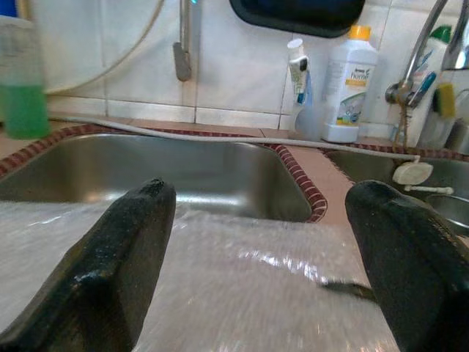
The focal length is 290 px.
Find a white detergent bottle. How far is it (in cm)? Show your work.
Location: (354, 59)
Opposite edges: (325, 79), (367, 87)
Size in the image = sqrt((367 - 325)**2 + (87 - 79)**2) = 43 px
True size ~ 8.6 cm
Depth = focal length * true size / size in the image = 290 * 8.6 / 43 = 58.0 cm
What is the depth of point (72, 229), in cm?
23.7
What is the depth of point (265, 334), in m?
0.17
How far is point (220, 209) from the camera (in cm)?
62.9
